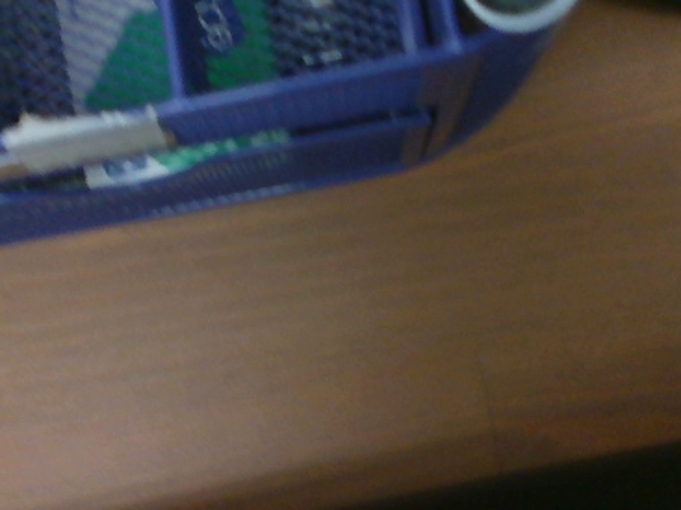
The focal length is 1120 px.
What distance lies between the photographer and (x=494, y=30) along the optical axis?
0.190 meters

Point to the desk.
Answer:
(277, 358)

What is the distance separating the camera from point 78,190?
0.841 ft

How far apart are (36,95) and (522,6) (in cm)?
13.4

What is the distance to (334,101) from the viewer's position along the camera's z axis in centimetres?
21.8

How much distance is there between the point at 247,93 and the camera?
20.3cm

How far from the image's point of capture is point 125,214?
0.299 metres

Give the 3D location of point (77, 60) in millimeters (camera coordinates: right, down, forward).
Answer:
(-64, -48, 275)

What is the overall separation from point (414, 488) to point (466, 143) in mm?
98

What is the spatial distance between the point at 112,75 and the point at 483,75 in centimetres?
9.8

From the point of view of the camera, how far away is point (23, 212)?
26.8 cm

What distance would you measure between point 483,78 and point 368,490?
13.3cm

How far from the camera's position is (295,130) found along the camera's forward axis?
0.236 metres

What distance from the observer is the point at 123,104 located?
0.905 feet

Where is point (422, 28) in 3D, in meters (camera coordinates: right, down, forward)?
(0.015, -0.042, 0.211)
